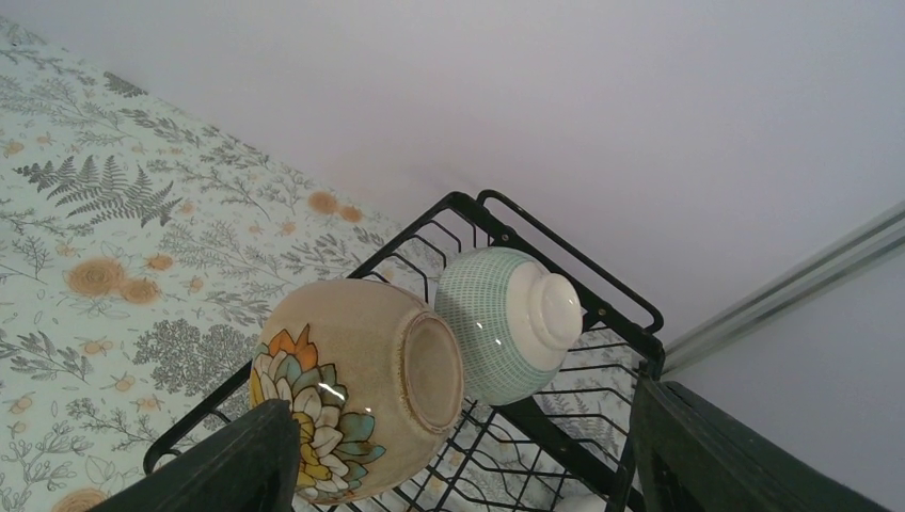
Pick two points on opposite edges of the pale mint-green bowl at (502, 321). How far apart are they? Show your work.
True size: about 9.8 cm
Opposite edges: (486, 247), (539, 389)
Apparent size = sqrt((539 - 486)^2 + (389 - 247)^2) = 152 px
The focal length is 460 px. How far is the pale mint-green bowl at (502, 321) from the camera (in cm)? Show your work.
Depth = focal length * true size / apparent size = 460 * 9.8 / 152 = 29.7 cm
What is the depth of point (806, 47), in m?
0.378
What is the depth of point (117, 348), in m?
0.425
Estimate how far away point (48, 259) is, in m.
0.446
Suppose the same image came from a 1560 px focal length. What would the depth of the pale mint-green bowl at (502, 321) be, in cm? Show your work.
Depth = focal length * true size / apparent size = 1560 * 9.8 / 152 = 100.6 cm
